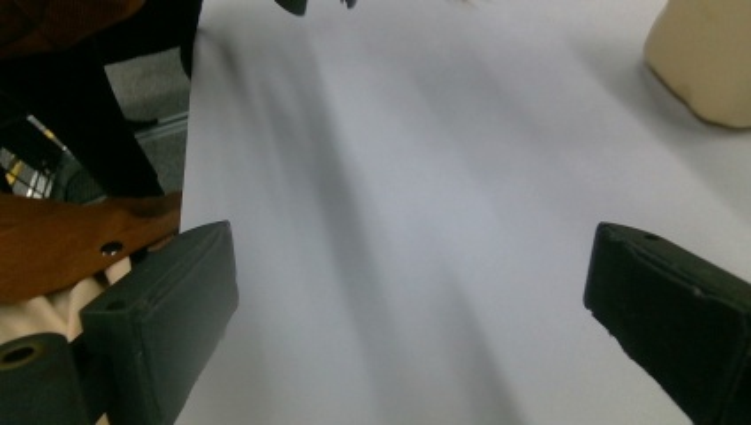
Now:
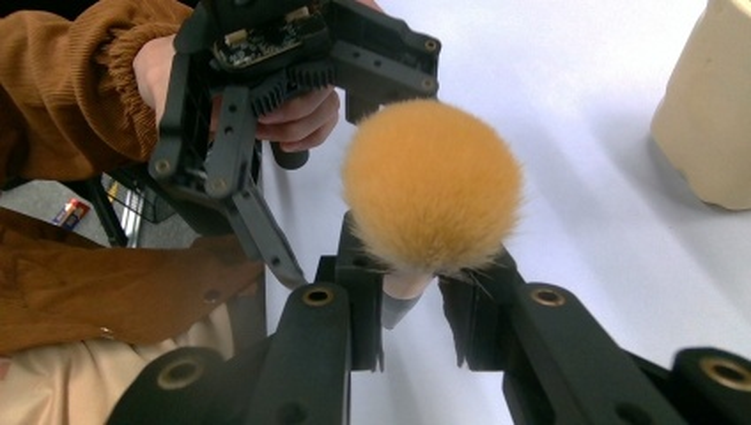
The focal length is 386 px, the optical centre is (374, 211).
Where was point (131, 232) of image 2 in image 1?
hidden
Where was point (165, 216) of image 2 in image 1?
[83, 200]
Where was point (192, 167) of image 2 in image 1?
moved
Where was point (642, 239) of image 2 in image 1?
[642, 162]
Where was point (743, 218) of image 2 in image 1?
[748, 140]
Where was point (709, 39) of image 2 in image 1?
out of view
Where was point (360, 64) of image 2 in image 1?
out of view
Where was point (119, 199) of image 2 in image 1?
[22, 179]
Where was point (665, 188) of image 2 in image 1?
[661, 112]
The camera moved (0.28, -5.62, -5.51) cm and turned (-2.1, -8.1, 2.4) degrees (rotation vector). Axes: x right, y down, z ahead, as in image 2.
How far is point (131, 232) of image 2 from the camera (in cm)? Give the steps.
Match in image 1: hidden, so can't triangulate
Depth by eye: about 130.3 cm
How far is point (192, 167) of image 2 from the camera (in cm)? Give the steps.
Match in image 1: it moved, so can't triangulate
Depth by eye: about 14.7 cm
